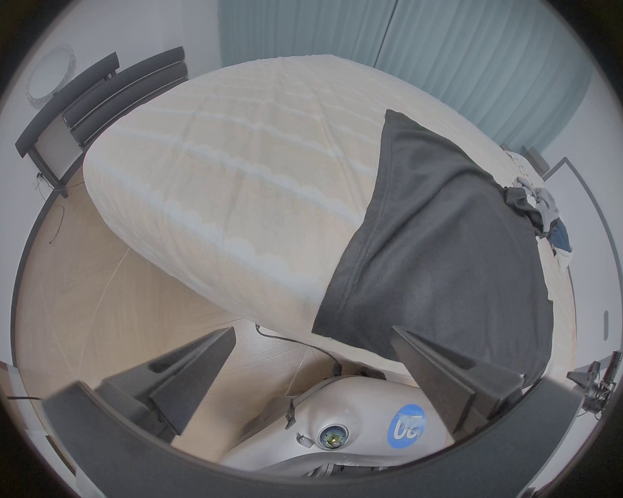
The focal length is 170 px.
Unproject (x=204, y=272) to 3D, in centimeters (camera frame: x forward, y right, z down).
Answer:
(13.0, -9.1, 2.0)

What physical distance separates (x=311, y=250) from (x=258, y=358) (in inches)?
18.63

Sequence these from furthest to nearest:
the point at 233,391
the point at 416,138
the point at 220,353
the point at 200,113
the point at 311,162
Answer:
the point at 233,391, the point at 416,138, the point at 200,113, the point at 311,162, the point at 220,353

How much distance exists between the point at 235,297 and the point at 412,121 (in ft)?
1.40

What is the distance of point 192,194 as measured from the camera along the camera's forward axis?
0.13 metres

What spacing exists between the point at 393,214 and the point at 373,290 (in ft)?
0.27

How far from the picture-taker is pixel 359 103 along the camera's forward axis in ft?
0.90

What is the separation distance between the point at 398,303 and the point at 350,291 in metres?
0.04

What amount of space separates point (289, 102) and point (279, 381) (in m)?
0.67

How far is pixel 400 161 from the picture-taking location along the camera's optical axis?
19.1cm

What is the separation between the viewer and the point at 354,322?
0.11 m

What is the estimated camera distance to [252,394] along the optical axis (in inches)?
15.09

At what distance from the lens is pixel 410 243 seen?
137 millimetres

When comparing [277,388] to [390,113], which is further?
[277,388]

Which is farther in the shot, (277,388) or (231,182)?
(277,388)

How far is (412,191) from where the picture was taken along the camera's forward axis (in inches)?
6.73

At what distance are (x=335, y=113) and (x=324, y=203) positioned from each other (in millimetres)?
204

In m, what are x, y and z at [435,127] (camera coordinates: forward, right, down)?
(0.316, 0.329, -0.318)

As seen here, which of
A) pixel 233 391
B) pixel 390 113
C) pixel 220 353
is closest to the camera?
pixel 220 353

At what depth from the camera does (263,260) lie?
125 mm

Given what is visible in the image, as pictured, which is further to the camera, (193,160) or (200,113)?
(200,113)

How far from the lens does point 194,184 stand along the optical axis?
13.8 centimetres

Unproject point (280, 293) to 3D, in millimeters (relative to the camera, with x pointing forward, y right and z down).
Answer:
(123, -23, 33)
